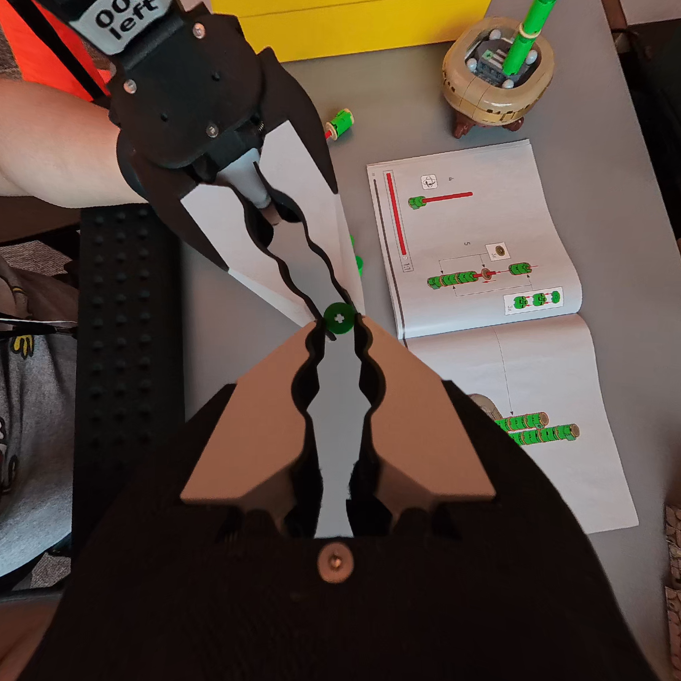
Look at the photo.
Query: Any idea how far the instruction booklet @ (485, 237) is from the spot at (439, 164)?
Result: It's about 9.5 cm.
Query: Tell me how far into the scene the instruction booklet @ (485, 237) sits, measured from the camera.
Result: Looks like 31.6 cm.
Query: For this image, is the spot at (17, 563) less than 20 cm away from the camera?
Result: No
